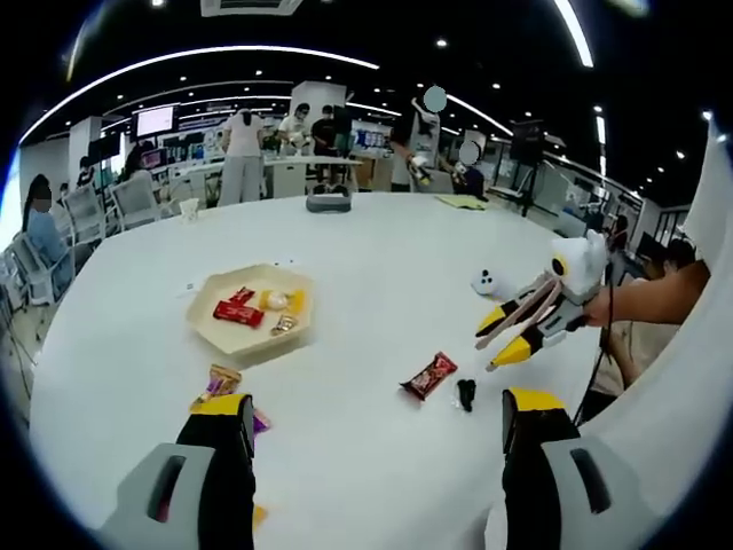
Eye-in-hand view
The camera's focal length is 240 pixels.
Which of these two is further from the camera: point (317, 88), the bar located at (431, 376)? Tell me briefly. Point (317, 88) is the farther one.
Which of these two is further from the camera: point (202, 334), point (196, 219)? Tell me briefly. Point (196, 219) is the farther one.
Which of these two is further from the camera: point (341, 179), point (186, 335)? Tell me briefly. Point (341, 179) is the farther one.
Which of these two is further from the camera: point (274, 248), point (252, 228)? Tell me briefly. Point (252, 228) is the farther one.
